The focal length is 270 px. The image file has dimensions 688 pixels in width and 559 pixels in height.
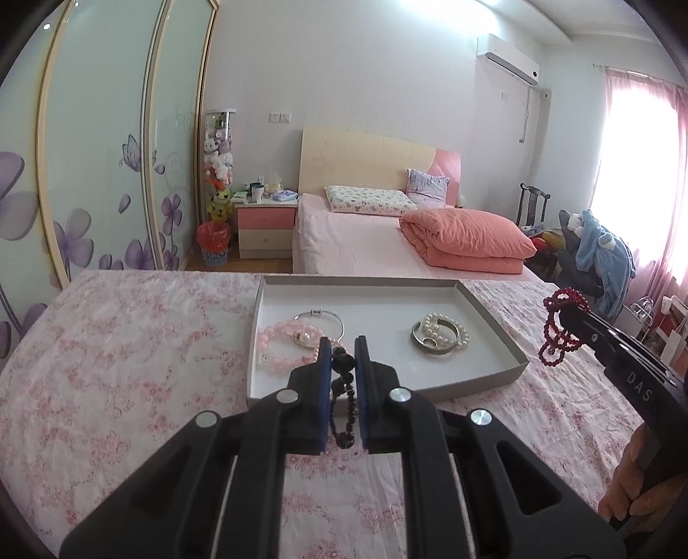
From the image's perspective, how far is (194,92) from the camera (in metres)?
1.39

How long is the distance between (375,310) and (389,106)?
85.64 inches

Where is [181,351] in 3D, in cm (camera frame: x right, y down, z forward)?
(-19.0, 8.4, 26.1)

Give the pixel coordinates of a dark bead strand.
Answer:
(343, 404)

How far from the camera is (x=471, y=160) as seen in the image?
7.380 feet

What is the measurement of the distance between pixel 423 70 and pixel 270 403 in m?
2.63

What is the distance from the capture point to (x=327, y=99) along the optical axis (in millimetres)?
1782

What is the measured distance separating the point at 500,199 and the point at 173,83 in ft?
10.67

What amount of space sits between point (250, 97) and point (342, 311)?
6.917 feet

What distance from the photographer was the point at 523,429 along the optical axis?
209mm

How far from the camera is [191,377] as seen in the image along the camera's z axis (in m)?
0.23

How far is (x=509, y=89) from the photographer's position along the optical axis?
1855 millimetres

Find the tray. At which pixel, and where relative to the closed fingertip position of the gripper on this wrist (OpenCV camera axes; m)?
(459, 308), offset (0.193, 0.012, 0.279)

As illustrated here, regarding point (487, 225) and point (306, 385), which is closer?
point (306, 385)

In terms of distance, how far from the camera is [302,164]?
6.427 feet

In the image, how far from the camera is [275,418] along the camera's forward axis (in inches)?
2.54

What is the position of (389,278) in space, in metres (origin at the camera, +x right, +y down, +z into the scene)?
(0.072, -0.003, 0.405)

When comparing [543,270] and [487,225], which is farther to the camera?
[543,270]

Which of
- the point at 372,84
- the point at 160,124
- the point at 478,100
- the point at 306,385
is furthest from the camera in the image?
the point at 478,100
